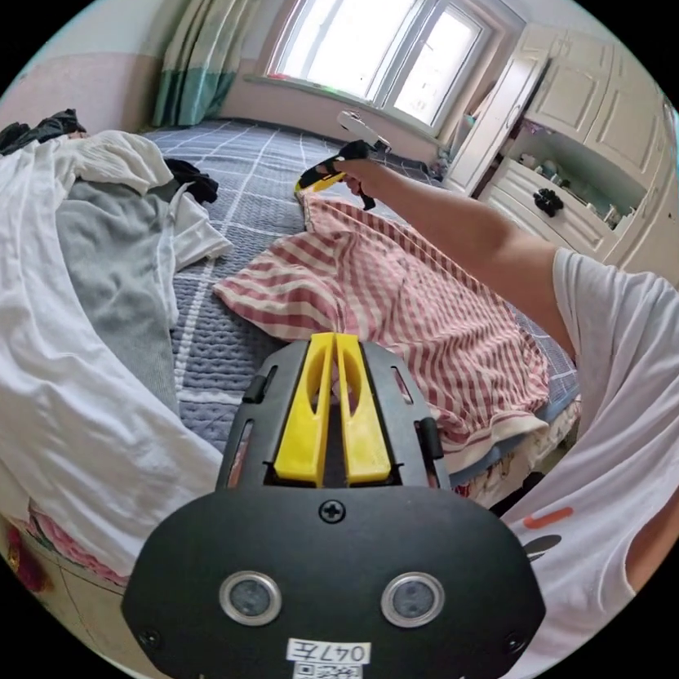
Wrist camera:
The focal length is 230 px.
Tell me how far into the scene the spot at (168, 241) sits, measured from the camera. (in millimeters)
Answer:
About 242 millimeters
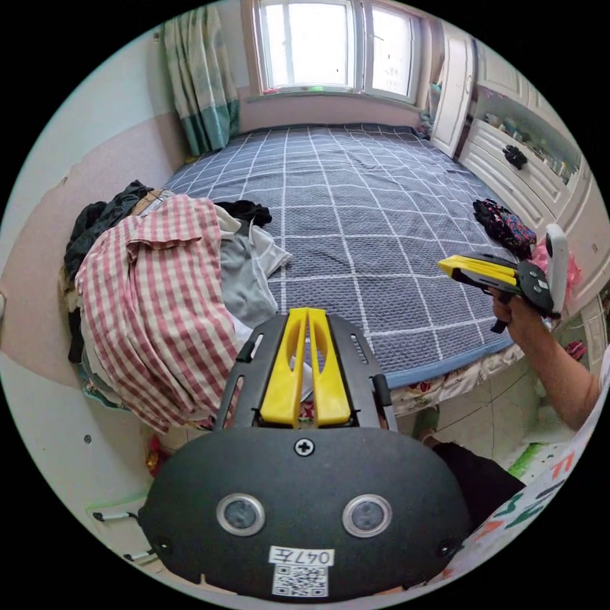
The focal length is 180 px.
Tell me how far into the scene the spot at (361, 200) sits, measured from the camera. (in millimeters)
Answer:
About 599 millimeters
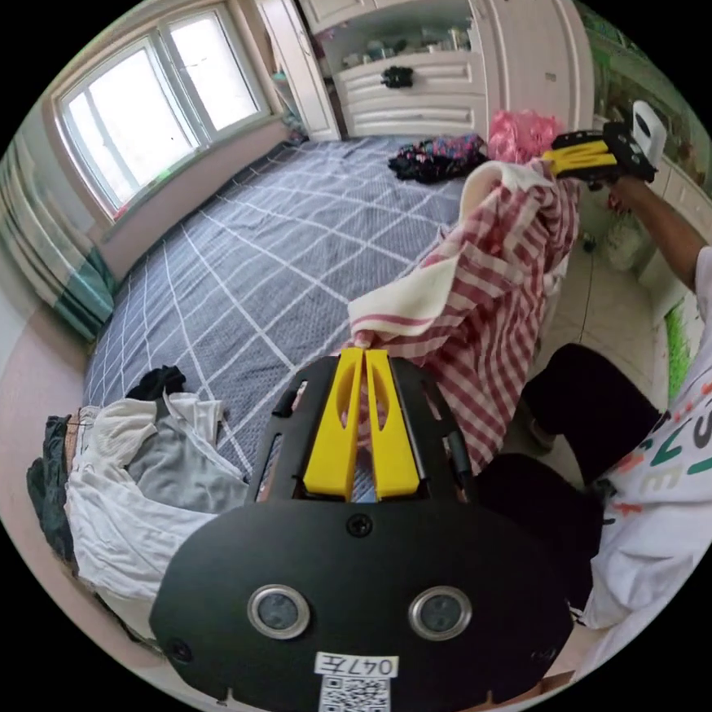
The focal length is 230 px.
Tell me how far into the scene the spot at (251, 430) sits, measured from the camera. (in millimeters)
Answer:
About 392 millimeters
